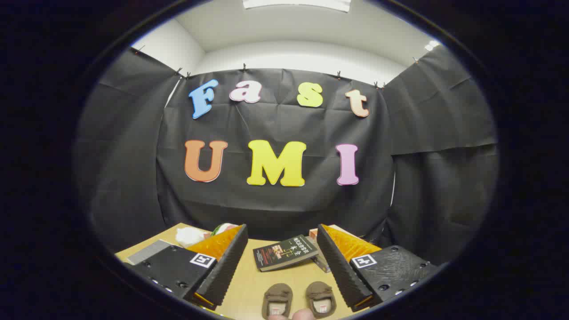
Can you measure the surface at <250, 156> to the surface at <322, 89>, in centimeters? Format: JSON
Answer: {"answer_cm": 80.1}
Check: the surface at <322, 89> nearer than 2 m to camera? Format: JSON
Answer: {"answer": true}
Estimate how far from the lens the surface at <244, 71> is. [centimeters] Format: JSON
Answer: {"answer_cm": 93.3}
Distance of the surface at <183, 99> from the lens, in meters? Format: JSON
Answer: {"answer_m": 0.839}
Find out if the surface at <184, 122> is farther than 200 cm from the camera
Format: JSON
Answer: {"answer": false}
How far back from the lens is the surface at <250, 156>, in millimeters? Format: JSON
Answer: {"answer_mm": 867}
